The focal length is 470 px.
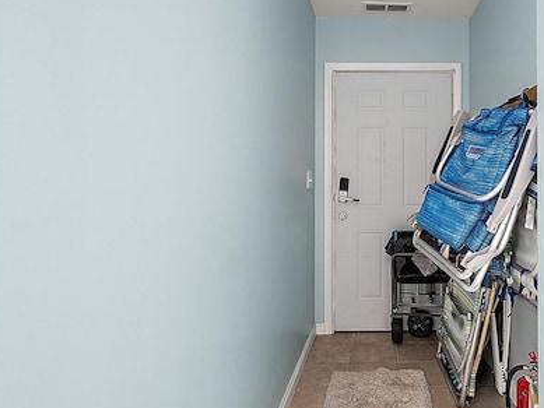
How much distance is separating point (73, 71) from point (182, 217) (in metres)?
0.52

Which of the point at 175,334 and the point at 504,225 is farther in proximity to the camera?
the point at 504,225

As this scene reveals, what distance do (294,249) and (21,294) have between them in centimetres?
234

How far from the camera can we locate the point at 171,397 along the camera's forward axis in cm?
118

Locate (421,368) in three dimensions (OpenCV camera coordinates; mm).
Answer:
(1008, 1099, 3088)

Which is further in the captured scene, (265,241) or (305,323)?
(305,323)

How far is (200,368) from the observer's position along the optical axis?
1.36m

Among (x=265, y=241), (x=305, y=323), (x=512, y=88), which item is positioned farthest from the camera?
(x=305, y=323)

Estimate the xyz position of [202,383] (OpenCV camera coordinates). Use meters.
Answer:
(-0.19, 0.50, 1.38)

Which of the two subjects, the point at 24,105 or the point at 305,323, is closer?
the point at 24,105

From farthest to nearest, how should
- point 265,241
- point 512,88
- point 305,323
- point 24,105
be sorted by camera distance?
point 305,323, point 512,88, point 265,241, point 24,105

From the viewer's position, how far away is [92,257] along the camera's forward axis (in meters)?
0.85

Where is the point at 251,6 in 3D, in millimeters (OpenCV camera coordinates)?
(-78, -780, 1833)

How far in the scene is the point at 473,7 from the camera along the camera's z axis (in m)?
3.43

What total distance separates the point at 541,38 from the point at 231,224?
111 centimetres

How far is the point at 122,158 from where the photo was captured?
3.11 ft

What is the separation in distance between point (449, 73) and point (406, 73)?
14.4 inches

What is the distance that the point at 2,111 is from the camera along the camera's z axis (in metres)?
0.65

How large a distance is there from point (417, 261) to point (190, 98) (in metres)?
2.67

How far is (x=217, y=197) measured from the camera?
4.88ft

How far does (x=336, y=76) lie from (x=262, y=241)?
7.48 ft

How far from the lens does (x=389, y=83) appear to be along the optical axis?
3.83 metres

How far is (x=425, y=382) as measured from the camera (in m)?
2.83
